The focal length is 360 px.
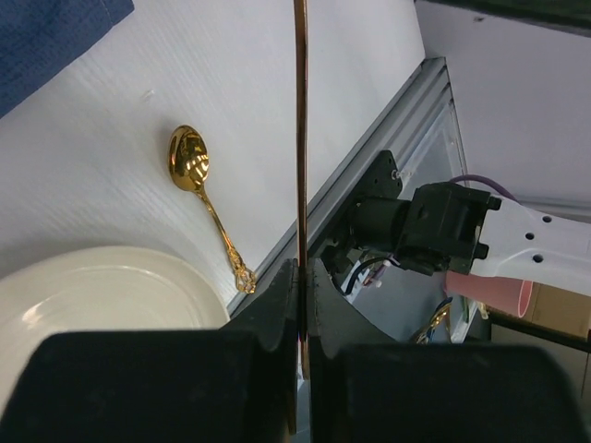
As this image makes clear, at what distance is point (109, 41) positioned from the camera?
0.725 feet

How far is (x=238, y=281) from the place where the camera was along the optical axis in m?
0.326

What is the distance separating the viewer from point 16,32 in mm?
184

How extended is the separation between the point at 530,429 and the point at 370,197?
409mm

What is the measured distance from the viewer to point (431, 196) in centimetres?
34.4

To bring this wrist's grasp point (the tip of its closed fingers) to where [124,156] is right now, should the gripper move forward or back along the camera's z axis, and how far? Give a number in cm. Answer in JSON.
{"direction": "forward", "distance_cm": 8.9}

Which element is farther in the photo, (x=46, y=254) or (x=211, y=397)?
(x=46, y=254)

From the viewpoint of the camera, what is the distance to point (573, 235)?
0.292m

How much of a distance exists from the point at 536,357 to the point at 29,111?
250mm

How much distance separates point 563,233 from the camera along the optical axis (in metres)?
0.294

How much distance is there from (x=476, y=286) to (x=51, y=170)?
0.645 m

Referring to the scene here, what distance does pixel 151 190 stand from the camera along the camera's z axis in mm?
256

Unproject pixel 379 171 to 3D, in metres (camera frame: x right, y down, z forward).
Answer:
(0.101, -0.064, 0.455)

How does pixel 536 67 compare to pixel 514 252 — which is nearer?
pixel 514 252

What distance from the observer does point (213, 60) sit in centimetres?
27.5

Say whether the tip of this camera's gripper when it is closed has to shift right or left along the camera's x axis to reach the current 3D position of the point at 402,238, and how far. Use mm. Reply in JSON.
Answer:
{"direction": "right", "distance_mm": 99}

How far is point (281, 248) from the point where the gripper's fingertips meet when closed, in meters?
0.213

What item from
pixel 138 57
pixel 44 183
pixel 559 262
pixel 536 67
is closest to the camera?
pixel 44 183

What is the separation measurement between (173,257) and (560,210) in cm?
66.4

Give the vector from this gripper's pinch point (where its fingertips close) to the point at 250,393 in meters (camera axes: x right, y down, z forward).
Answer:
(-0.007, 0.000, -0.108)

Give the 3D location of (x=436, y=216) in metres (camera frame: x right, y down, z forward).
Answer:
(0.126, -0.005, 0.332)

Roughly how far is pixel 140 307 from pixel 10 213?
0.324 feet

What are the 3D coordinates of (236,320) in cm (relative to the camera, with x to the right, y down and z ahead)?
(-1.5, 2.4, 8.6)

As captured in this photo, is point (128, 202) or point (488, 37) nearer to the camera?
point (128, 202)

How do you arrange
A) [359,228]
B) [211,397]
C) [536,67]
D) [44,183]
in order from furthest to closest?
[536,67]
[359,228]
[44,183]
[211,397]

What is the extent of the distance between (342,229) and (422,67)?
0.293 metres

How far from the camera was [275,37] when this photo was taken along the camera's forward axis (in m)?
0.316
